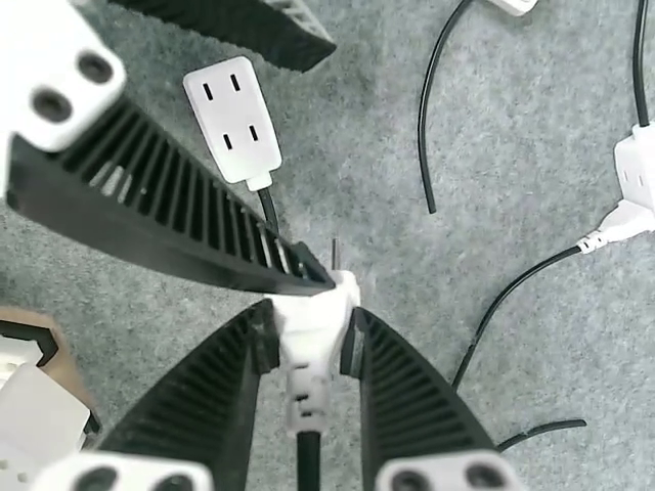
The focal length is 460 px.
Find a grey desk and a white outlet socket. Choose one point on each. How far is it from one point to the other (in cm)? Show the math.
Grey desk: at (533, 205), depth ~ 26.2 cm
White outlet socket: at (232, 123), depth ~ 20.0 cm
Offset in the image plane ~ 15.9 cm
Depth offset = 26.2 - 20.0 = 6.2 cm
Total distance = sqrt(offset in the image plane**2 + depth offset**2) = sqrt(15.9**2 + 6.2**2) = 17.1 cm
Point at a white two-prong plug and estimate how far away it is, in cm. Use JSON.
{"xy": [313, 343], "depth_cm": 11.7}
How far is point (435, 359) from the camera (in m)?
0.285
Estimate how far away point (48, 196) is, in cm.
7.6
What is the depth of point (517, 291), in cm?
28.1
